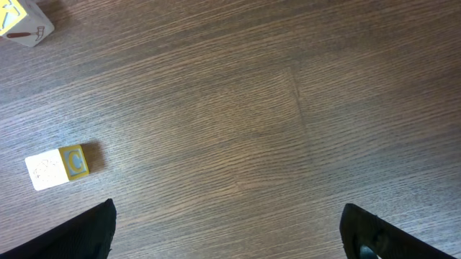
Q1. Can I get the width of the cube at 56,166, in inches? A rough figure will do.
A1. 1 in

